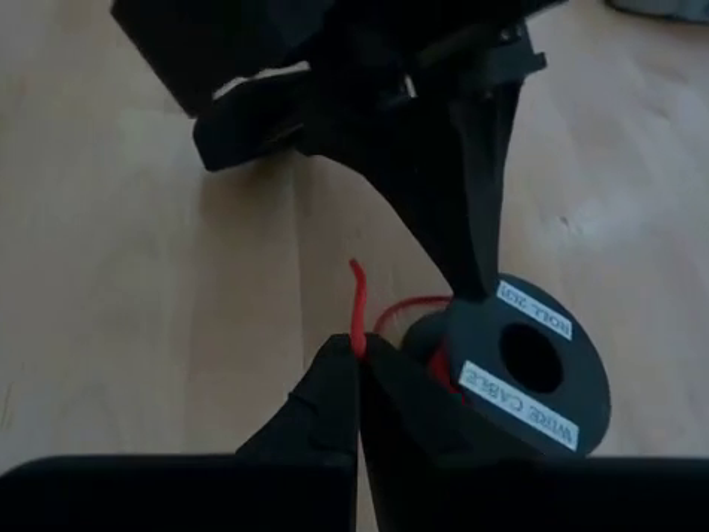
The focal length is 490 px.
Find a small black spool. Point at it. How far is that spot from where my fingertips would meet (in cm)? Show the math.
Where the fingertips would meet: pixel (358, 353), depth ≈ 10.9 cm
Small black spool: pixel (526, 370), depth ≈ 18.1 cm
Ahead = object depth - fingertip depth = 18.1 - 10.9 = 7.2 cm
Right of the fingertips ≈ 7.0 cm
Down from the fingertips ≈ 1.9 cm
Straight-line distance = √(ahead² + right² + down²) = √(7.2² + 7.0² + 1.9²) = 10.2 cm
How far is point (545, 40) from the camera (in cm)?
34.5
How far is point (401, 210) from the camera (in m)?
0.18
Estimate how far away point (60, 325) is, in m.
0.18
